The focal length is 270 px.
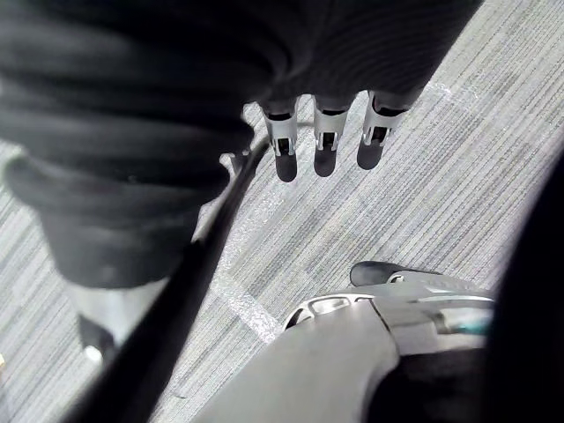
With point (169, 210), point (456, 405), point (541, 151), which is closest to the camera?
point (169, 210)

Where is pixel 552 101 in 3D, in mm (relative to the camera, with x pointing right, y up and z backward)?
(512, 223, -476)

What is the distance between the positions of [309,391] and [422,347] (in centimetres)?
6.5

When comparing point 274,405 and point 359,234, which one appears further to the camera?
point 359,234

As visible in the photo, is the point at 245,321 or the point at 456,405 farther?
the point at 245,321

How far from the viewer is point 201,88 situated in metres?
0.05

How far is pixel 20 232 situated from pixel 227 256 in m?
0.66

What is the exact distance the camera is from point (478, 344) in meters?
0.15

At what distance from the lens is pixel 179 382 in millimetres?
598

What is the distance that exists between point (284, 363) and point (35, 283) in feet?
2.93

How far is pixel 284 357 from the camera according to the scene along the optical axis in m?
0.15

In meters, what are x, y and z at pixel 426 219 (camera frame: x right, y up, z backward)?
(0.289, 0.005, -0.508)

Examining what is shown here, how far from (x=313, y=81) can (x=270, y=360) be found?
14.2 centimetres

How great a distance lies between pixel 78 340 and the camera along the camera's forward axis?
0.68m

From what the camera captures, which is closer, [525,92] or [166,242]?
[166,242]

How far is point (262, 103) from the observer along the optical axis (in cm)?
10.2

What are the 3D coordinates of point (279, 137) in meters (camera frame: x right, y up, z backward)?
(0.003, 0.048, -0.150)

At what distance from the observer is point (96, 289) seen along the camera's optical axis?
66 mm

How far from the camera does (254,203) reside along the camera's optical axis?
59.2 centimetres

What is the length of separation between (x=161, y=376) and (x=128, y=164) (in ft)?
0.17

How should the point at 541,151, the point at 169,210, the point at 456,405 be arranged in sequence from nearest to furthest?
the point at 169,210 < the point at 456,405 < the point at 541,151

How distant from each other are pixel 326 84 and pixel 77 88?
6.1 cm

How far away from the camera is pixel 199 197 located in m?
0.06
